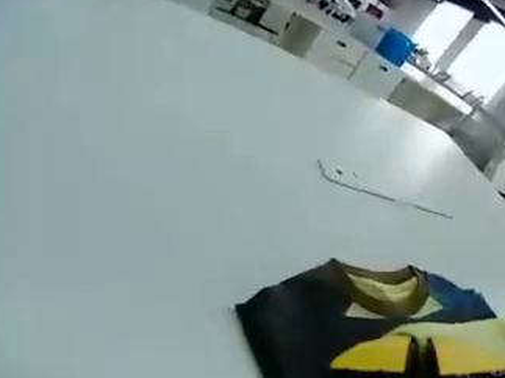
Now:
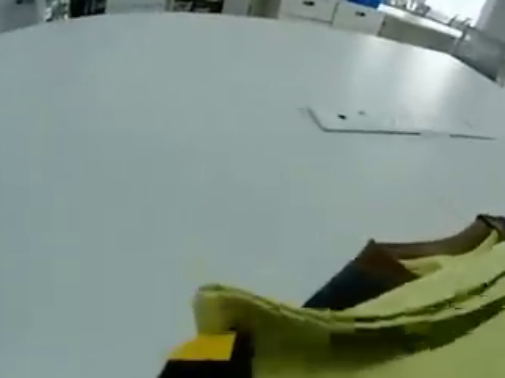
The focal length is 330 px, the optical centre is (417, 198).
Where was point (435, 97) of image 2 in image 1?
[420, 174]
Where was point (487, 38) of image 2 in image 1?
[493, 120]
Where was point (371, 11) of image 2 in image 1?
[393, 68]
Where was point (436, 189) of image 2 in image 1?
[390, 243]
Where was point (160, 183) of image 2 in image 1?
[215, 181]
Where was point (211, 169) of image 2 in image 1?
[249, 184]
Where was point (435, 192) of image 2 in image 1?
[388, 245]
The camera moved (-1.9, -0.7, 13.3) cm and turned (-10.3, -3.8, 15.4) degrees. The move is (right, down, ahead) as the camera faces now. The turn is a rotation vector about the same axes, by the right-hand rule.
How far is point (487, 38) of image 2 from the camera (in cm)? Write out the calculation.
Same point in image 1: (493, 120)
Lens distortion: too large to triangulate
Depth ≈ 276.4 cm
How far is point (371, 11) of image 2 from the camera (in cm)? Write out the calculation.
Same point in image 1: (393, 68)
Lens distortion: too large to triangulate
Depth ≈ 213.9 cm
